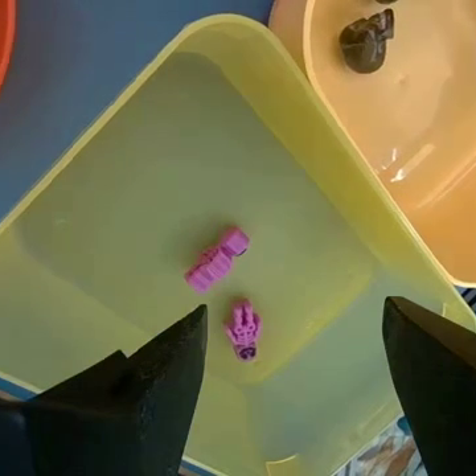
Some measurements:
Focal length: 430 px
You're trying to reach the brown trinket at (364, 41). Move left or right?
right
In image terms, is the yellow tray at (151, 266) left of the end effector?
Yes
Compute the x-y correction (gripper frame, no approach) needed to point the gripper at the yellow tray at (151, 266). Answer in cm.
5.5 to the left, 2.5 down
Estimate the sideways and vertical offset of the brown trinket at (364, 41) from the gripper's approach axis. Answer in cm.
3.7 to the right, 7.3 up
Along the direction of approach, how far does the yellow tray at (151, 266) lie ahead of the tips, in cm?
9.1
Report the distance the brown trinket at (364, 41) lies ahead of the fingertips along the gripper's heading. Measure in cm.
9.2
